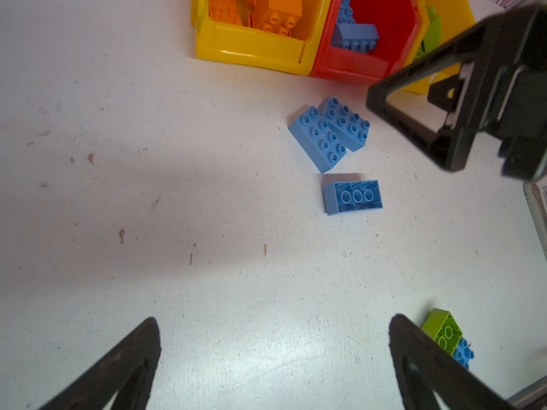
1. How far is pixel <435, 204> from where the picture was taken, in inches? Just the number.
13.1
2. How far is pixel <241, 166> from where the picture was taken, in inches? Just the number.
9.1
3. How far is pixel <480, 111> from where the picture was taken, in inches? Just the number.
4.9
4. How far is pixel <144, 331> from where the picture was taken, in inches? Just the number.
3.5
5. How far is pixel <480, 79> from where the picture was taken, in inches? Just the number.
4.8
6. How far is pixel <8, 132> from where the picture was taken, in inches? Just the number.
6.5
